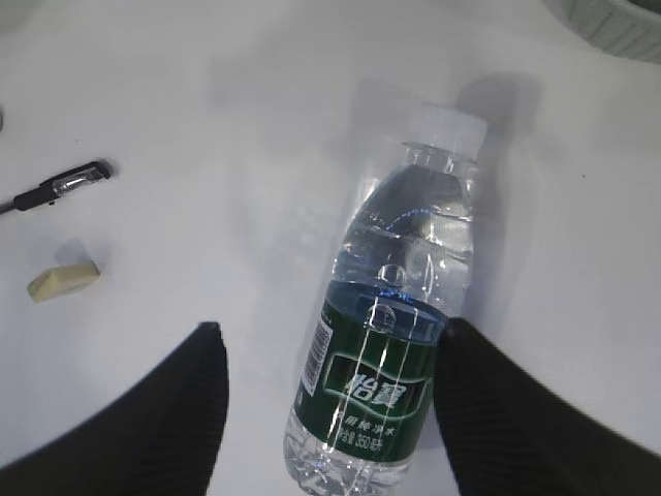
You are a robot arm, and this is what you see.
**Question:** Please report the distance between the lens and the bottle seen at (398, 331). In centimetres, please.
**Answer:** 20.6

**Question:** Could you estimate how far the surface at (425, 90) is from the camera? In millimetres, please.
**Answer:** 248

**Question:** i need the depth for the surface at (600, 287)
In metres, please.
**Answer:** 0.233

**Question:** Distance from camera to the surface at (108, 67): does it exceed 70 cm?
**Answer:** No.

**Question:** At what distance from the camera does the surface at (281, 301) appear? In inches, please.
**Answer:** 11.0

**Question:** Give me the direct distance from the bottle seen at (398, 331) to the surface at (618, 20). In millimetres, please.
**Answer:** 131

